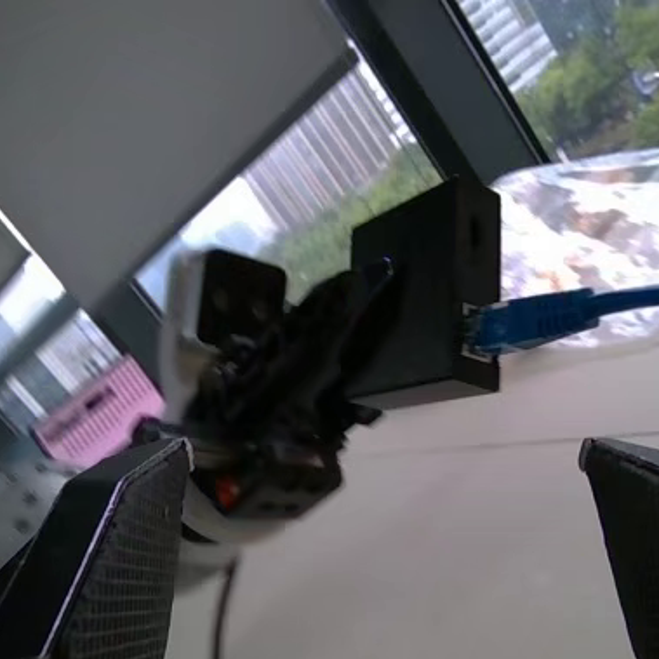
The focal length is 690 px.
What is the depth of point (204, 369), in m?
0.237
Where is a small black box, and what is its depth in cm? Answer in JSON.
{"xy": [439, 239], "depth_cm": 17.3}
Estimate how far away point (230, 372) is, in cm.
22.0
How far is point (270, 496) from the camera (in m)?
0.221
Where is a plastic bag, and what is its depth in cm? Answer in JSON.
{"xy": [605, 221], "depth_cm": 51.5}
